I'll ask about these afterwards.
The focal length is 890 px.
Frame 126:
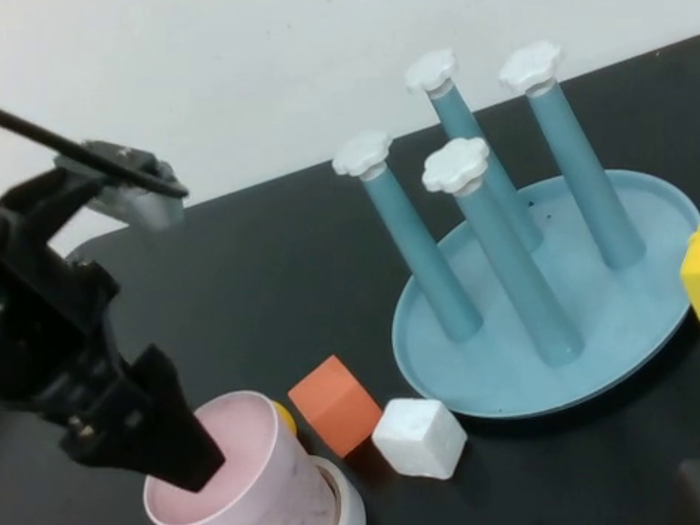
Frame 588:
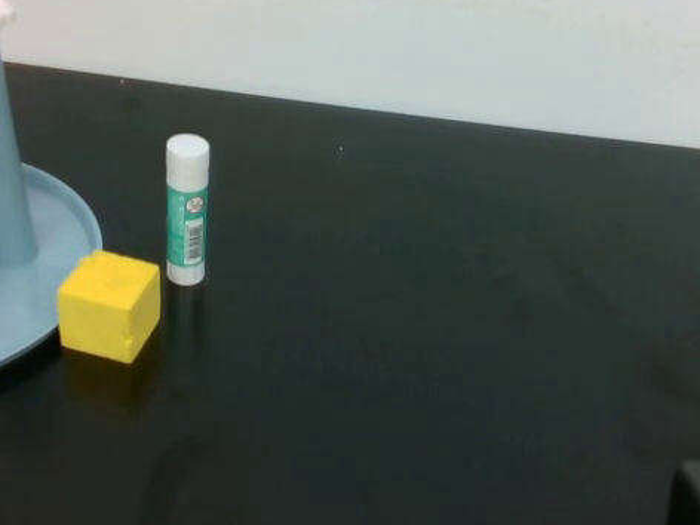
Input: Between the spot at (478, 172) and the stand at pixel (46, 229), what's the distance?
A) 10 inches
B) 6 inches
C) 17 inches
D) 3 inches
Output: A
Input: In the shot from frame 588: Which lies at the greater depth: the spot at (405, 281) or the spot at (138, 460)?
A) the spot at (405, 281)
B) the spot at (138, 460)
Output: A
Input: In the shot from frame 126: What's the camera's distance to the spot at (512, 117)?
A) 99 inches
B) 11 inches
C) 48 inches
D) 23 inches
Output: D
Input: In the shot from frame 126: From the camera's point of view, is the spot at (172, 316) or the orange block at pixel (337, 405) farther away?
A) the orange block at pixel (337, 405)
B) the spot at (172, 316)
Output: B
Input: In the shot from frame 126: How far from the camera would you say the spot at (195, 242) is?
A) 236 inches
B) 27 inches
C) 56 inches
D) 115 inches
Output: B
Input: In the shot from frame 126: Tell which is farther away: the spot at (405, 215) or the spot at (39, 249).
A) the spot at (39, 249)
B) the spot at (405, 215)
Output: B
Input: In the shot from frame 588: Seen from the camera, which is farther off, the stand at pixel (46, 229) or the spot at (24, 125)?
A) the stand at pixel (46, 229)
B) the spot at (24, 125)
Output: B
